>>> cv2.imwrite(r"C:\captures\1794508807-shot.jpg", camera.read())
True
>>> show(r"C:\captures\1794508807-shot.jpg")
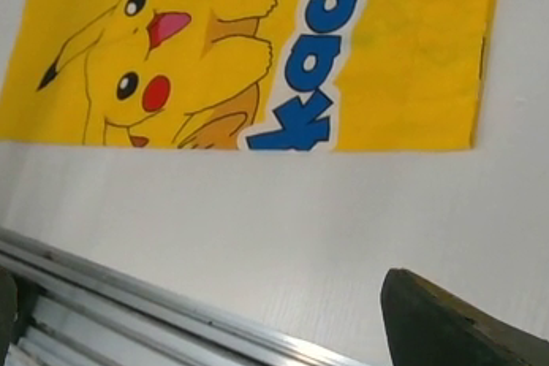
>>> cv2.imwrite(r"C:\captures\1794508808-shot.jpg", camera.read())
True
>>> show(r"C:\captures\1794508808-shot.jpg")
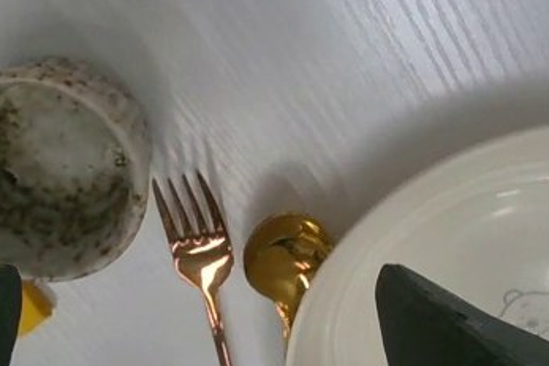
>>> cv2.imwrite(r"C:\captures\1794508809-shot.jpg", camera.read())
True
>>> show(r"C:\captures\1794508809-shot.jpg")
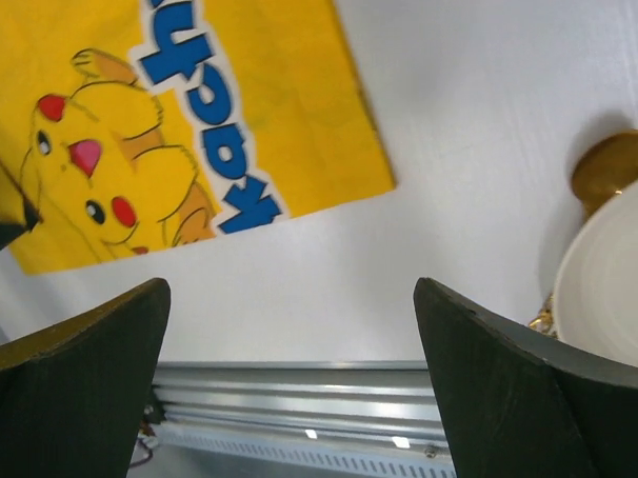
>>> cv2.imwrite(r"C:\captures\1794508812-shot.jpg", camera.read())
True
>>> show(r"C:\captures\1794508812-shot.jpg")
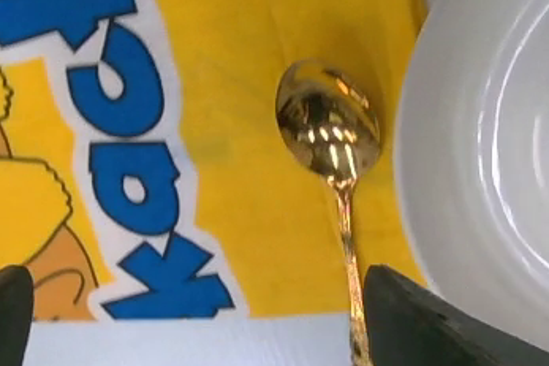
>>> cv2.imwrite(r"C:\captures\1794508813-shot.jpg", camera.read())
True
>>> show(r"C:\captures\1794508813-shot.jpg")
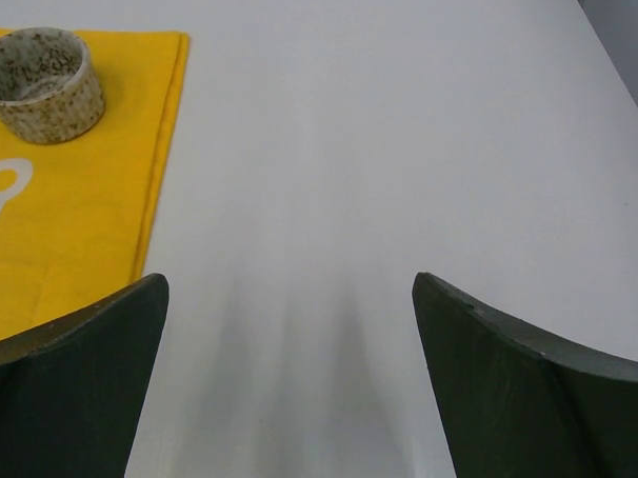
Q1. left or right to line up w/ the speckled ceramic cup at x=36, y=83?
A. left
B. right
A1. A. left

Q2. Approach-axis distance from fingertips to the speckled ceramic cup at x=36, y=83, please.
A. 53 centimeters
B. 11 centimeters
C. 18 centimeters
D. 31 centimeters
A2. C. 18 centimeters

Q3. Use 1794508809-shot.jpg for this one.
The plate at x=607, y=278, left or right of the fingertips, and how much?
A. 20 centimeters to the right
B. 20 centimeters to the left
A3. A. 20 centimeters to the right

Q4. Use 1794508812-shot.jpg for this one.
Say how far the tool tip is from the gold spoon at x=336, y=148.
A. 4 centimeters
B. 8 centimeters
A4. B. 8 centimeters

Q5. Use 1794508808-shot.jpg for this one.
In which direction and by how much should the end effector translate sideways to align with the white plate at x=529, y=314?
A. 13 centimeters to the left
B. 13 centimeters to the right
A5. B. 13 centimeters to the right

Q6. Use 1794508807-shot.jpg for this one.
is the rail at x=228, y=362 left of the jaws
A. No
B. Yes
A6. A. No

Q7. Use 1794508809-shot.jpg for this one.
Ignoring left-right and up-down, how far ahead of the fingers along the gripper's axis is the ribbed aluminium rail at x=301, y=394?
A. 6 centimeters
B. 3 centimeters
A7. A. 6 centimeters

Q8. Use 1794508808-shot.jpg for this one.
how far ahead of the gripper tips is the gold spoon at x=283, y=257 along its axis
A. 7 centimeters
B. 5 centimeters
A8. B. 5 centimeters

